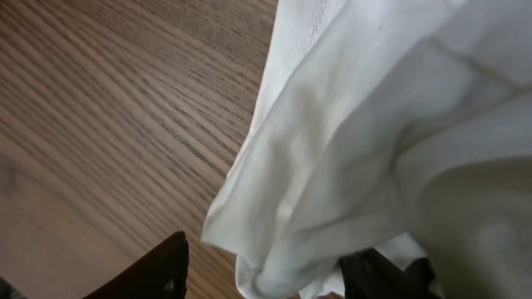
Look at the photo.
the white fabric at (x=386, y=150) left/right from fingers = 4 centimeters to the right
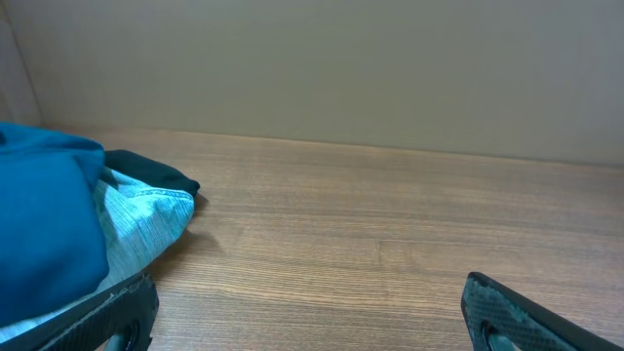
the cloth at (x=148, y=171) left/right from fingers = 21 centimeters to the left
